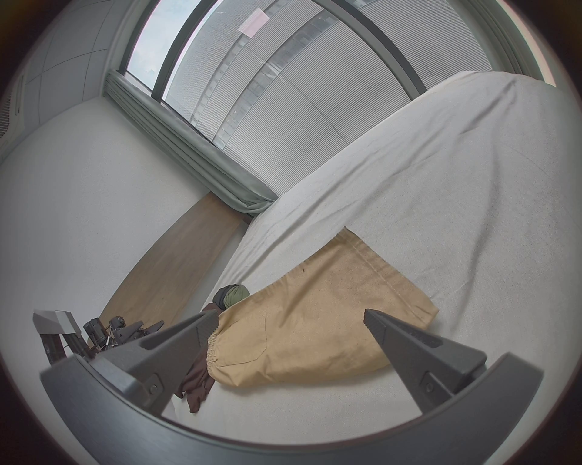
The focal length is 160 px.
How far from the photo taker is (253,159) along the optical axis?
1.21 m

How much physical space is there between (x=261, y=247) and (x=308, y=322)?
523mm

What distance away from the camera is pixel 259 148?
113.0cm

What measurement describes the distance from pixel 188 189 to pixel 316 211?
119.2 centimetres

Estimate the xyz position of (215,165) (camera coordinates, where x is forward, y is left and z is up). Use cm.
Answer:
(113.6, 60.0, 54.1)

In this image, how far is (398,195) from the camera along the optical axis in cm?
29.2

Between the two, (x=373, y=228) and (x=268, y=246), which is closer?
(x=373, y=228)

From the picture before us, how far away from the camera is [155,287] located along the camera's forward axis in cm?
72.2

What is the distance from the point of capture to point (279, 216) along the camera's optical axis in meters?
0.88

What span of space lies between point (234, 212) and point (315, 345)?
132.2 cm

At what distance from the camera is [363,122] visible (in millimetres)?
841

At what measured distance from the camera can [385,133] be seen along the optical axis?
1.818 ft

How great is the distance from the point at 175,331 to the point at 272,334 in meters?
0.28

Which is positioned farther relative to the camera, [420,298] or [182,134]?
[182,134]

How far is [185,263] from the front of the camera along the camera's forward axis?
91.4 cm

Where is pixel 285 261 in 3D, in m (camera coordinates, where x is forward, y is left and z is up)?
(0.479, 0.016, -0.087)

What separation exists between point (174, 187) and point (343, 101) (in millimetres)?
1409

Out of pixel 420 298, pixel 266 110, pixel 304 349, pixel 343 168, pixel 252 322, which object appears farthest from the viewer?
pixel 266 110

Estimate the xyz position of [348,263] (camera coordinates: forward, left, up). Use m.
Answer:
(0.277, -0.106, -0.056)

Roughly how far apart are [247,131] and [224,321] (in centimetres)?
123.4

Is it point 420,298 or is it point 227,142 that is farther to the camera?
point 227,142

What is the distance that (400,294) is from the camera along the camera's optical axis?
159 mm

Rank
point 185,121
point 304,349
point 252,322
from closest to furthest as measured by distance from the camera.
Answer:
1. point 304,349
2. point 252,322
3. point 185,121
